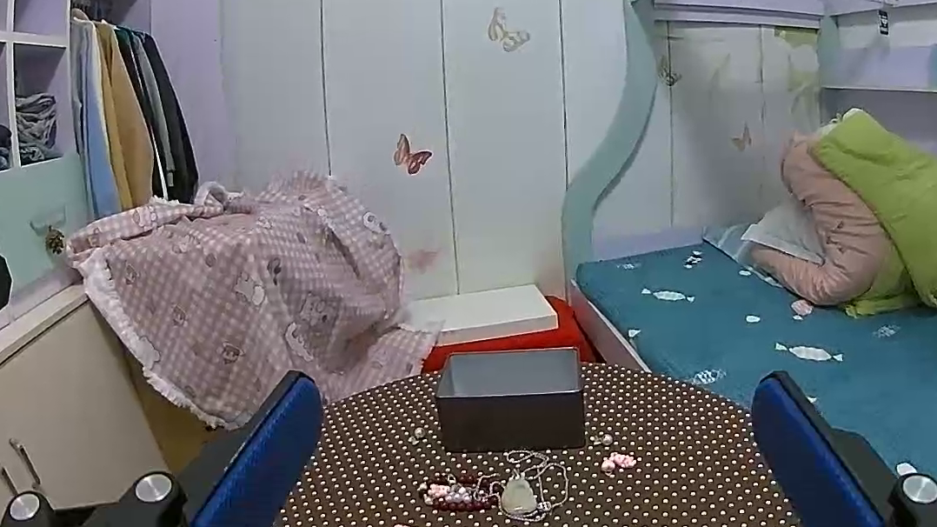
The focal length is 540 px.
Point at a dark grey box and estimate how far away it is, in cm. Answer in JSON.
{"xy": [509, 410], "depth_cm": 48.8}
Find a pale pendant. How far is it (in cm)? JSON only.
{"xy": [521, 495], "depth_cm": 42.6}
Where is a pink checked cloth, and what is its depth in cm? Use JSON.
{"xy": [251, 285], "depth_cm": 94.6}
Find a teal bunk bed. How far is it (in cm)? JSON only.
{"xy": [842, 373], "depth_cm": 102.6}
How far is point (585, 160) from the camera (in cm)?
184.7
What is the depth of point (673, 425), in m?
0.519
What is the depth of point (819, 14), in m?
1.871
